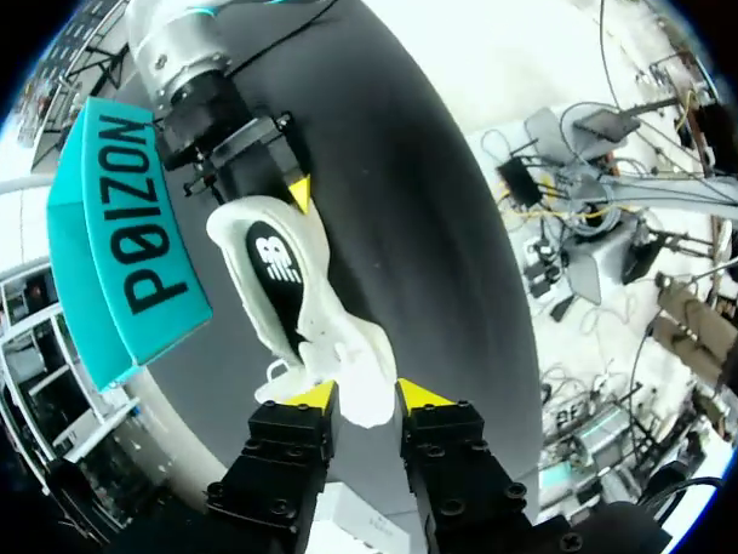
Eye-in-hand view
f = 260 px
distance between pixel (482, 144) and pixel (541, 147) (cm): 23
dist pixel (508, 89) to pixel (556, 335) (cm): 122
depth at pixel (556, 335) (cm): 104
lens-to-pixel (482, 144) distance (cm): 82
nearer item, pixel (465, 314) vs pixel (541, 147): pixel (465, 314)
